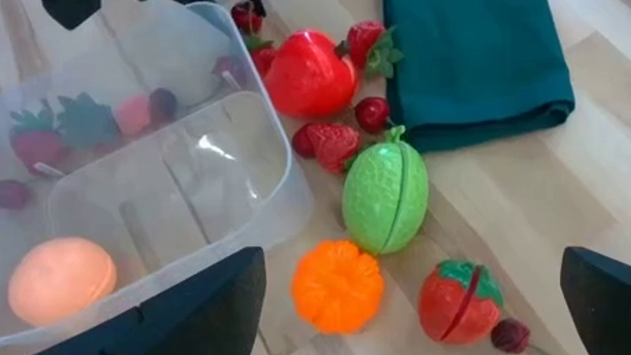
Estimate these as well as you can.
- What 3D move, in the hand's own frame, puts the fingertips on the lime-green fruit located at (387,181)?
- left 0.9 cm, down 2.9 cm and forward 14.4 cm
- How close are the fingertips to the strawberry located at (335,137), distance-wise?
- 18.9 cm
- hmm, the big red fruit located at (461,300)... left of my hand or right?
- right
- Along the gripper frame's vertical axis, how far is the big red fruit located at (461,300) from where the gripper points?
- down 7.8 cm
